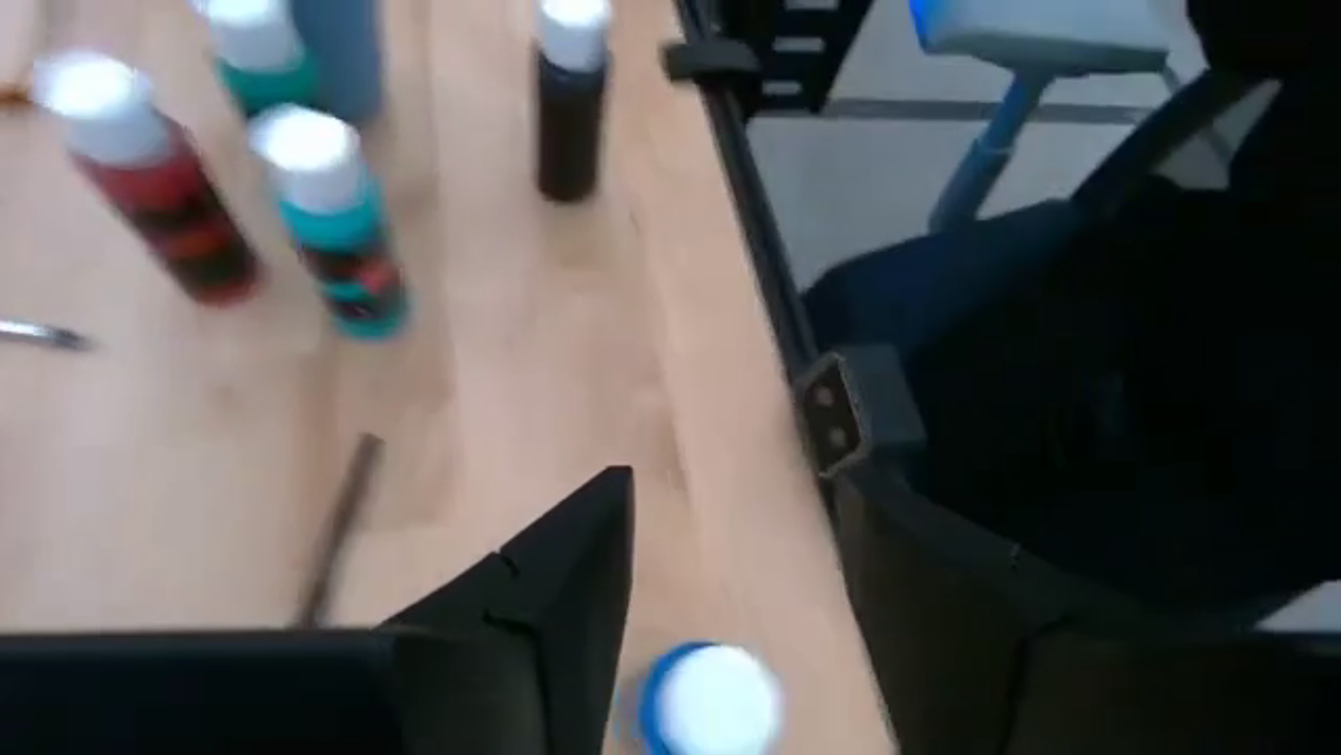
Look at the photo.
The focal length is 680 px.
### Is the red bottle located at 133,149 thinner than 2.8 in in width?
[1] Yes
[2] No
1

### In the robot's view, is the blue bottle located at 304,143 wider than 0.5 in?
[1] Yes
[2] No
1

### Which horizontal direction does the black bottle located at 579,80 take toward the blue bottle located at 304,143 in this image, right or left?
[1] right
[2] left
2

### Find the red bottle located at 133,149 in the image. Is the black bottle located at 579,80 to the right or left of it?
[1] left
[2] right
2

